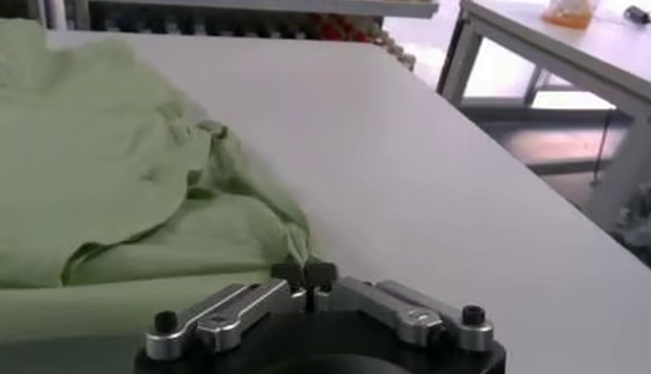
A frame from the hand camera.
In camera coordinates, the point at x=352, y=233 has a depth of 0.326 meters.
Checking the green cloth @ x=20, y=171 against the point at x=534, y=148, the farther from the camera turns out to be the point at x=534, y=148.
The point at x=616, y=3 is more remote from the camera than the point at x=103, y=237 by 2.076 meters.
The nearer to the camera, of the point at x=167, y=16 and the point at x=247, y=78, is the point at x=247, y=78.
In camera coordinates, the point at x=24, y=185 has a depth of 0.278 meters.
The real-world distance between the point at x=534, y=148 and the green cloth @ x=20, y=171 is approximately 2.375 meters.
